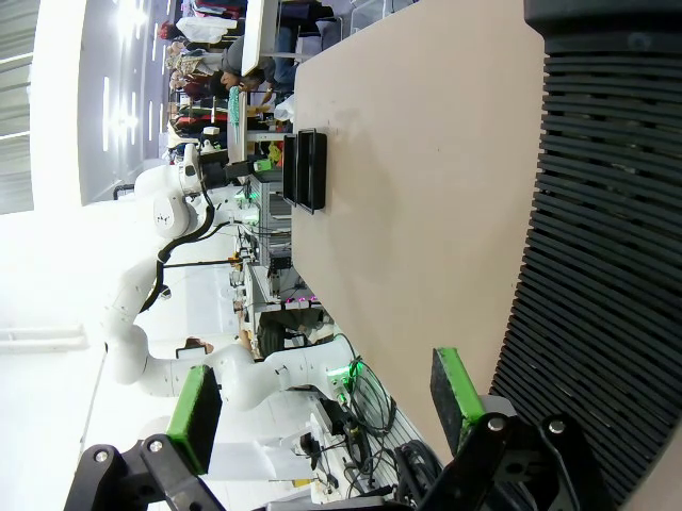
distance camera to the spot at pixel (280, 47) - 2.49 m
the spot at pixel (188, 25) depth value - 3.32 m
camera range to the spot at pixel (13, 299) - 3.41 m
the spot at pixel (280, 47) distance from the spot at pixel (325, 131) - 2.18 m
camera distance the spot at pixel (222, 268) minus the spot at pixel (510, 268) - 2.57 m
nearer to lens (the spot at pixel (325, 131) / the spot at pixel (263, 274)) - the spot at pixel (325, 131)
